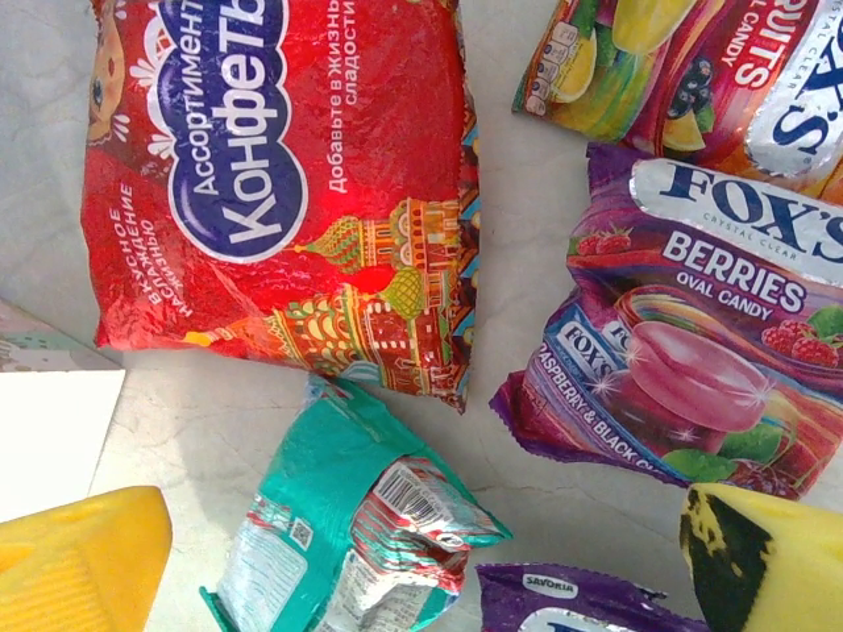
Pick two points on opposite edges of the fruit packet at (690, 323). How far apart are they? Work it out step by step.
Real size ≈ 12.1 cm
Endpoints: (653, 475), (727, 176)
Size in the image = √((727 − 653)² + (475 − 176)²) = 308 px
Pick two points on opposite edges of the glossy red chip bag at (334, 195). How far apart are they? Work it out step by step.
Real size ≈ 18.6 cm
Endpoints: (85, 180), (478, 204)
Size in the image = √((478 − 85)² + (204 − 180)²) = 394 px
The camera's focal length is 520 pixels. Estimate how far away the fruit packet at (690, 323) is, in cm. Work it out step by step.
Depth = focal length × real size / size in the image = 520 × 12.1 / 308 = 20.4 cm
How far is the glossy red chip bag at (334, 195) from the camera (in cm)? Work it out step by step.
Depth = focal length × real size / size in the image = 520 × 18.6 / 394 = 24.5 cm
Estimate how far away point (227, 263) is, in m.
0.23
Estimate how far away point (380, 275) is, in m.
0.23
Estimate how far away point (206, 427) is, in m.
0.32
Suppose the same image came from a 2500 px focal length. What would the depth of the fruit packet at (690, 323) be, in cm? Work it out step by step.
Depth = focal length × real size / size in the image = 2500 × 12.1 / 308 = 98.2 cm
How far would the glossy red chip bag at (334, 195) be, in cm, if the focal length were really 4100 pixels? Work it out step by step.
Depth = focal length × real size / size in the image = 4100 × 18.6 / 394 = 193.6 cm
